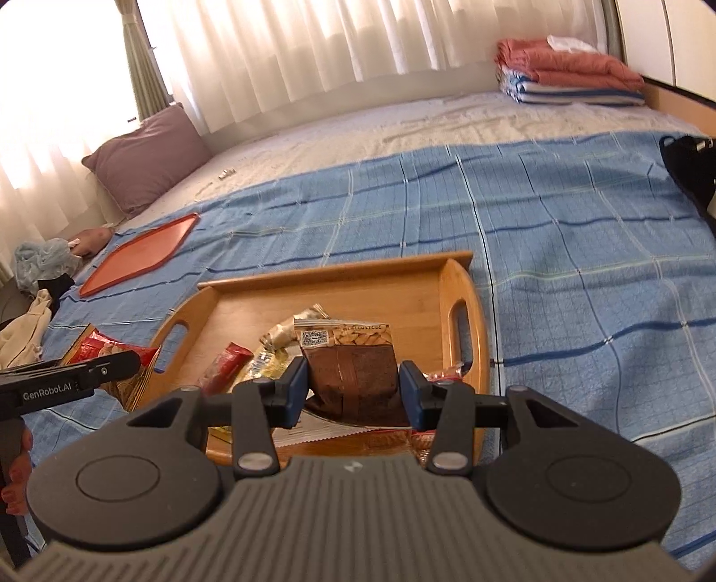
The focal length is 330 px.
(1) From this vantage point, how far off is the spot at pixel (503, 192)?
Solution: 47.5cm
(2) How much larger is the depth of the spot at pixel (144, 244) than that of the brown peanut packet near (351, 362)?
Solution: 63.6cm
(3) In terms of distance from the camera, does the spot at pixel (290, 296) exceed the spot at pixel (427, 436)?
Solution: yes
(4) Estimate depth: the spot at pixel (514, 449).
Solution: 5.6cm
(5) How far is the spot at pixel (493, 387) from me, looking through this camera?
Solution: 24.6cm
(6) In this picture, how far from the camera is the spot at pixel (185, 66)?
Solution: 130.2cm
